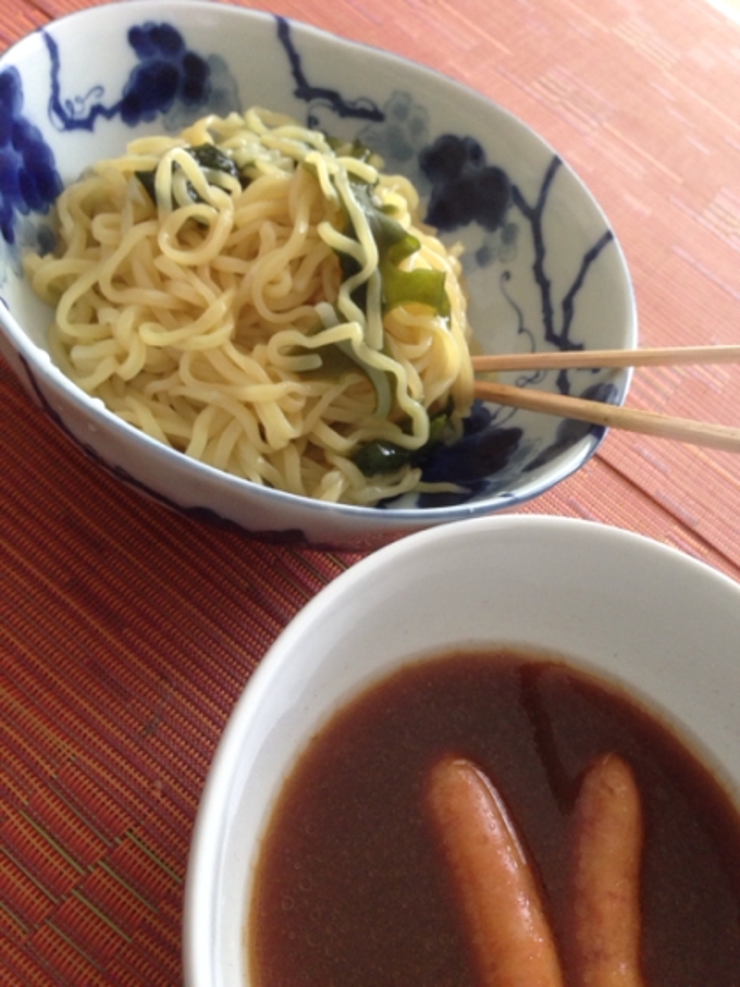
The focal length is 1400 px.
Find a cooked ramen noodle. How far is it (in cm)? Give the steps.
Pixel: (263, 307)
Opposite edges: (62, 198), (464, 413)
Size in pixels = sqrt((464 - 62)^2 + (413 - 198)^2) = 456 px
Physical size ≈ 13.6 cm
Depth = focal length * physical size / size in pixels = 1400 * 13.6 / 456 = 41.8 cm
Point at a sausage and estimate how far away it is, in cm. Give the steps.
Pixel: (606, 876)
Opposite edges: (606, 986), (608, 755)
Size in pixels = sqrt((608 - 606)^2 + (986 - 755)^2) = 231 px
Physical size ≈ 5.3 cm
Depth = focal length * physical size / size in pixels = 1400 * 5.3 / 231 = 32.1 cm
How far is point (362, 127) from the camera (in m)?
0.471
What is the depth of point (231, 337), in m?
0.421
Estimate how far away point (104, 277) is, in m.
0.414
